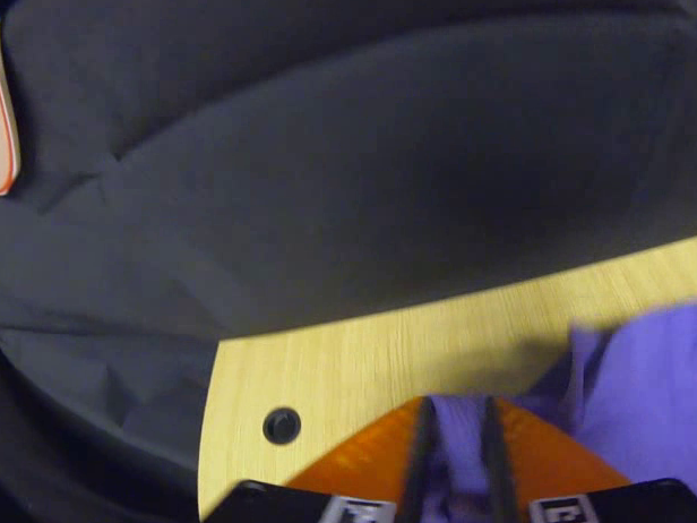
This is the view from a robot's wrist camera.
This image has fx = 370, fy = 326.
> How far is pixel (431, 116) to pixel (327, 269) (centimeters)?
17.7 cm
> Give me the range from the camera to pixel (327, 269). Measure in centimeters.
31.2 cm
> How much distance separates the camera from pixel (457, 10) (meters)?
0.121 m
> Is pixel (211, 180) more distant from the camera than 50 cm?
no
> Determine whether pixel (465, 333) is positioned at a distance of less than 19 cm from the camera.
no
